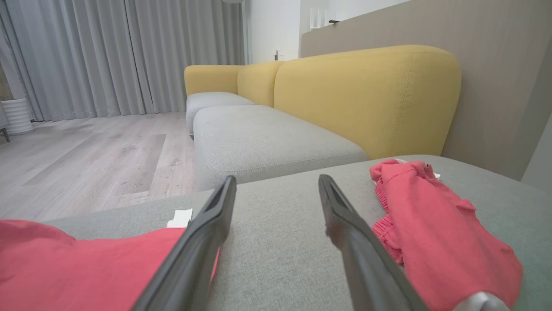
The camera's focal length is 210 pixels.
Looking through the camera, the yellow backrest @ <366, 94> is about 774 mm away.
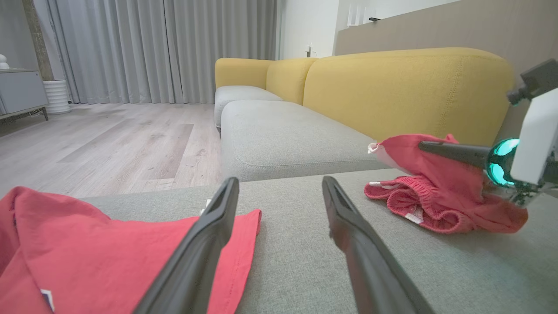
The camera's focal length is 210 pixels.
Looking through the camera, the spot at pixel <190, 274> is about 56 mm away.
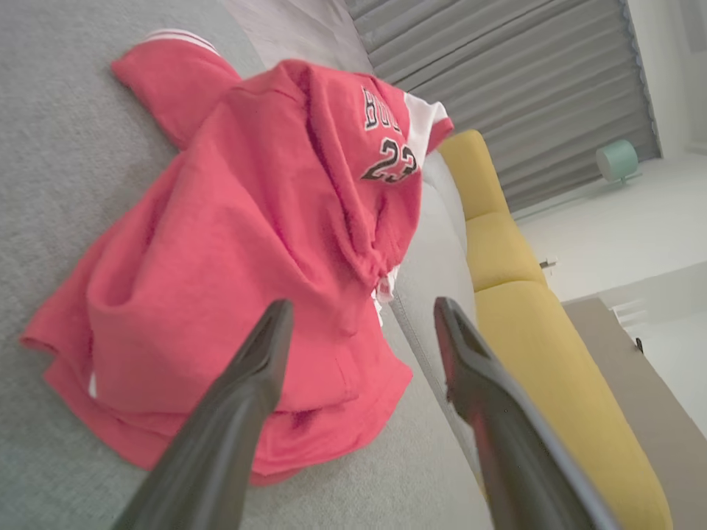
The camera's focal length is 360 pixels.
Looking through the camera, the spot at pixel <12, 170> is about 127 mm away.
